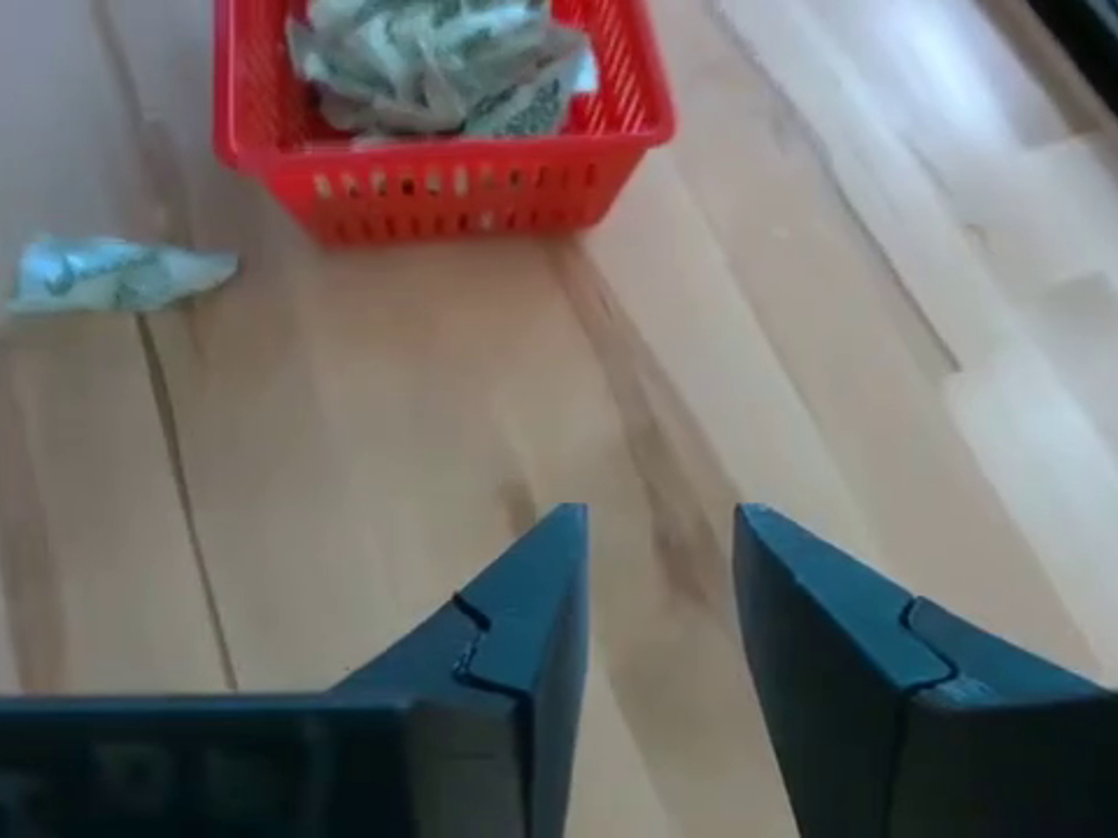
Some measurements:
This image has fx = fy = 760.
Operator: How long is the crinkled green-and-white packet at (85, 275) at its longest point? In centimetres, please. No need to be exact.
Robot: 6
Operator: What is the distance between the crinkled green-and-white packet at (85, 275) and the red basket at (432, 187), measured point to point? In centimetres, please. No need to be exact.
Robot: 10
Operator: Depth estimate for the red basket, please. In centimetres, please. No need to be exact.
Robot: 20
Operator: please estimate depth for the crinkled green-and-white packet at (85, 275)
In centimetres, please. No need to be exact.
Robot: 21
